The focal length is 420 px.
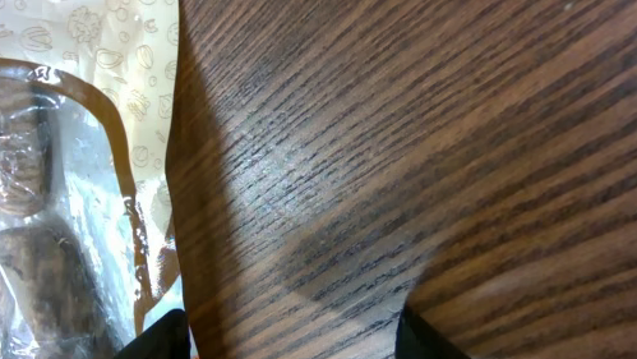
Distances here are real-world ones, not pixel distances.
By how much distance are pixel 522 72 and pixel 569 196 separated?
0.02m

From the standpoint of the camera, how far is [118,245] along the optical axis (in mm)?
108

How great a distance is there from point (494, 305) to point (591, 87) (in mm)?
45

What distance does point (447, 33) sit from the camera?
76 mm

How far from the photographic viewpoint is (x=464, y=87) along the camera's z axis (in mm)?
78

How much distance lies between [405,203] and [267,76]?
0.137 ft

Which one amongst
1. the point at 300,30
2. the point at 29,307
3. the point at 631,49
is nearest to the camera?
the point at 631,49

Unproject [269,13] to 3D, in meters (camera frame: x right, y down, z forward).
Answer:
(-0.011, -0.036, 0.089)

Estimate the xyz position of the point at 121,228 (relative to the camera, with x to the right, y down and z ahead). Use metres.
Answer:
(-0.052, 0.013, 0.107)

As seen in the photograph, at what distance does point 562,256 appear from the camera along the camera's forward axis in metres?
0.08

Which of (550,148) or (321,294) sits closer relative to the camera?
(550,148)

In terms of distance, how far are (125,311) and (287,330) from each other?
4.6 cm

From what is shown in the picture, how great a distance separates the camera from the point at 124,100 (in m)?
0.10

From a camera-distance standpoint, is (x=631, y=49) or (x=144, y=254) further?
(x=144, y=254)

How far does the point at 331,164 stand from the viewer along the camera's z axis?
0.306 ft

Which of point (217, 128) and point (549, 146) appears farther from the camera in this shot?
point (217, 128)

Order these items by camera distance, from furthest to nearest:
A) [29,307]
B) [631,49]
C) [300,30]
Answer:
[29,307] → [300,30] → [631,49]

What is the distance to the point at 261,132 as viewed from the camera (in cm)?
9.9

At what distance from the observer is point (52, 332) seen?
4.32 inches

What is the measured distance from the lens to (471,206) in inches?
3.28

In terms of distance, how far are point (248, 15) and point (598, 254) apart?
0.08m

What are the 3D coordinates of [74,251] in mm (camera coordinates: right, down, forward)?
(-68, 20, 111)
